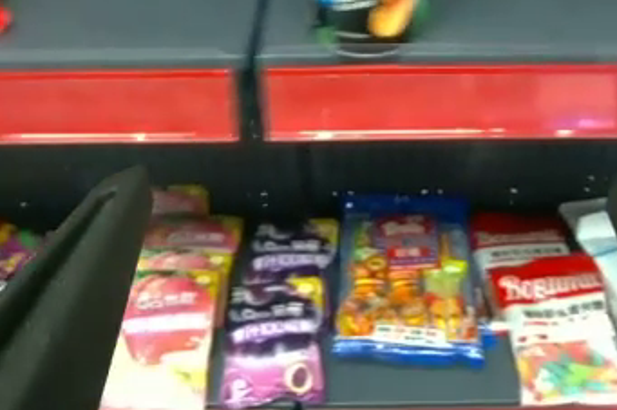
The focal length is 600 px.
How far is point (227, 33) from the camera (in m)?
0.345
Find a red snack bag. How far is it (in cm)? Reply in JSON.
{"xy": [550, 289], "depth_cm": 66.5}
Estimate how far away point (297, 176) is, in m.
0.769
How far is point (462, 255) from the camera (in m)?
0.713
